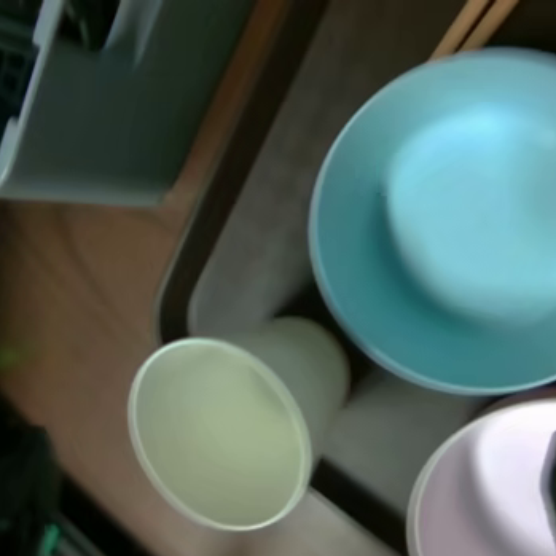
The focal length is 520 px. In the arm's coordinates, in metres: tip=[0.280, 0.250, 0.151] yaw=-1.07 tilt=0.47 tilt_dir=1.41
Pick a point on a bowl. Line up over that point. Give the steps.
Bowl: pixel (493, 207)
Where the gripper would land: (417, 322)
Offset right in the image ≈ 0.028 m
Offset up in the image ≈ 0.049 m
Image right, in the arm's axes = (cos(yaw), sin(yaw)) = (cos(-1.07), sin(-1.07)) = (0.480, -0.877)
Image up, in the arm's axes = (-sin(yaw), cos(yaw)) = (0.877, 0.480)
Move = offset right · image right + offset up · image up = 0.028 · (0.480, -0.877) + 0.049 · (0.877, 0.480) = (0.056, -0.001) m
Goal = tip + move = (0.280, 0.250) + (0.056, -0.001) = (0.336, 0.249) m
Distance to move = √(0.056² + (-0.001)²) = 0.056 m
Already lined up (within 0.02 m)? 0.056 ≥ 0.02, so no
